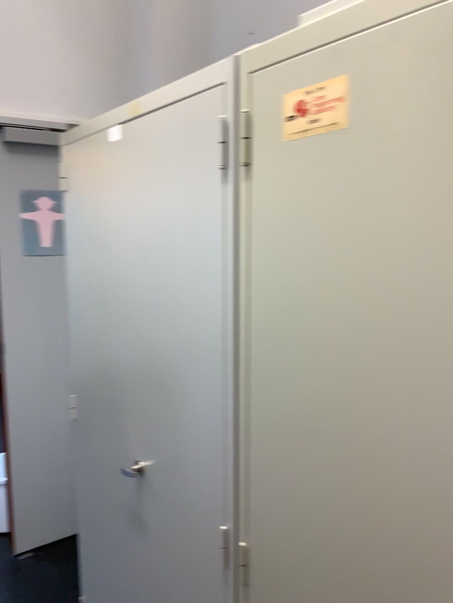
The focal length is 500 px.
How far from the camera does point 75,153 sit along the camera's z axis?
1.64 meters

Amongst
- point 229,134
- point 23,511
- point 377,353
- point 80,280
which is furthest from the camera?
point 23,511

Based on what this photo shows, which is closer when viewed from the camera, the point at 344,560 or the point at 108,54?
the point at 344,560

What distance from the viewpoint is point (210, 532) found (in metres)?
1.11

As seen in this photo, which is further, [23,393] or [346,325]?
[23,393]

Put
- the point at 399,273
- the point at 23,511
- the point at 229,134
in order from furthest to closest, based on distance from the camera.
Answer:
1. the point at 23,511
2. the point at 229,134
3. the point at 399,273

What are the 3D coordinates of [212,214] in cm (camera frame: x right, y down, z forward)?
(-3, -16, 99)

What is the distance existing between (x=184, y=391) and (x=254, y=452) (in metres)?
0.23

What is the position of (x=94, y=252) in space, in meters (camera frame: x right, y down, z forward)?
(-0.39, -0.13, 1.51)

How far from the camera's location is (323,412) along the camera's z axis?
2.46 feet

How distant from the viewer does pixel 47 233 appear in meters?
2.20

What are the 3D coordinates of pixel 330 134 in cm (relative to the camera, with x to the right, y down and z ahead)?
(15, -23, 71)

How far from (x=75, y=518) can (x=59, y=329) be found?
88cm

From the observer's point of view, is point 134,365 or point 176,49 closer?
point 134,365

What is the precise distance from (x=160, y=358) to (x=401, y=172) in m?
0.73

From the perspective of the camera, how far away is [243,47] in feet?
6.33

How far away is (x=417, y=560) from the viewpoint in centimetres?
66

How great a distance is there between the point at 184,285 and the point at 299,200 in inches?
14.7

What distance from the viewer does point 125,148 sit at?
133 cm

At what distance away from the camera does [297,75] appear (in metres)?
0.76

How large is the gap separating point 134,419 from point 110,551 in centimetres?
68

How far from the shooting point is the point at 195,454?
1080 mm

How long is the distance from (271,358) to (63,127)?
1.21m
